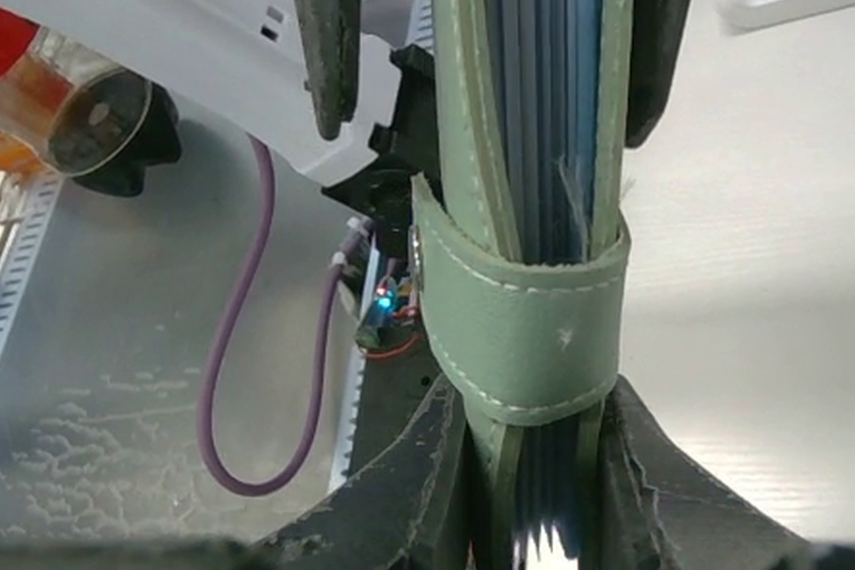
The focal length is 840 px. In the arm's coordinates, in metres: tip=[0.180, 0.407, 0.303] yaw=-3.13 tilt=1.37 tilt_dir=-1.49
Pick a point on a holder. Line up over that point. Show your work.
Holder: at (517, 120)
Spot straight below the gripper: (539, 389)
Error right in the picture ≈ 0.018 m (as if seen from straight overhead; perspective puts the point's pixel left of the landing spot)
Error up in the picture ≈ 0.010 m
Picture right, in the arm's axes = (cos(yaw), sin(yaw)) = (cos(-3.13), sin(-3.13)) = (-1.000, -0.012)
Picture up, in the arm's axes = (-sin(yaw), cos(yaw)) = (0.012, -1.000)
Move = error right · picture right + error up · picture up = 0.018 · (-1.000, -0.012) + 0.010 · (0.012, -1.000) = (-0.018, -0.010) m
New position = tip + move = (0.180, 0.407) + (-0.018, -0.010) = (0.162, 0.397) m
Distance to move = √((-0.018)² + (-0.010)²) = 0.021 m
Lined up before moving (within 0.02 m)? 0.021 ≥ 0.02, so no
